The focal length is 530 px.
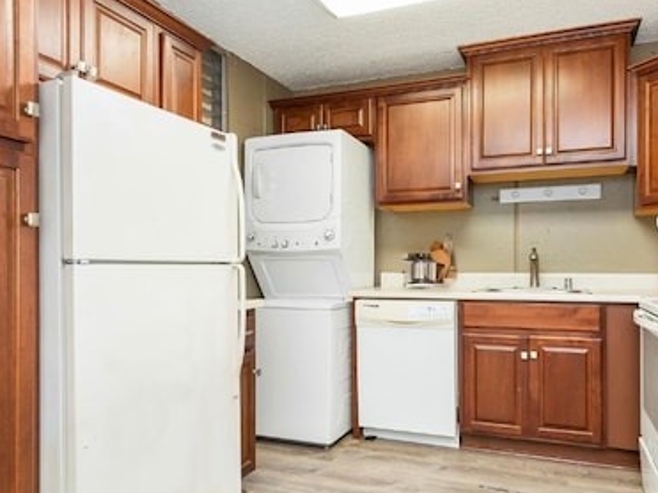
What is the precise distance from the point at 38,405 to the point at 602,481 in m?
2.48

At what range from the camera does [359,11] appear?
271 centimetres

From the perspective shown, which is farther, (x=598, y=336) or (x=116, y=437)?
(x=598, y=336)

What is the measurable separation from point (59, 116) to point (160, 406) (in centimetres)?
91

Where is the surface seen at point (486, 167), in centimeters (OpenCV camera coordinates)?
(99, -49, 323)

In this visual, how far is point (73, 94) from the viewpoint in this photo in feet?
4.92

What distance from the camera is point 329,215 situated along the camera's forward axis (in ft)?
10.7

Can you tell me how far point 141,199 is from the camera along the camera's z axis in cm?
167

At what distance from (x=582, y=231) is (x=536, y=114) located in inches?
32.1

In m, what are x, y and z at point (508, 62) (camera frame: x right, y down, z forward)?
(1.09, -1.11, 3.15)

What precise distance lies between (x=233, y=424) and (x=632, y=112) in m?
2.66

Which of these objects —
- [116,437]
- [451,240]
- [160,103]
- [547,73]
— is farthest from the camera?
[451,240]

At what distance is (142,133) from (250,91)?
2.13 m

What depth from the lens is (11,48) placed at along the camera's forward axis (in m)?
1.48

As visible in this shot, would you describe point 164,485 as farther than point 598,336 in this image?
No

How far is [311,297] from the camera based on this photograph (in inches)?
136

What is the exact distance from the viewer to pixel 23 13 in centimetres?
152

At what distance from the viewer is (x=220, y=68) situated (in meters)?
3.41

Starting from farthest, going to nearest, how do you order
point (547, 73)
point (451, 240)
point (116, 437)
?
point (451, 240) → point (547, 73) → point (116, 437)

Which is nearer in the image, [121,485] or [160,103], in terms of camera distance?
[121,485]

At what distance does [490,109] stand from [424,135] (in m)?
0.45

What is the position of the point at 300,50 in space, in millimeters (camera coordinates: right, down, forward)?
(-167, -1222, 3359)

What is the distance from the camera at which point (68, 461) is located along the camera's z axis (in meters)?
1.46
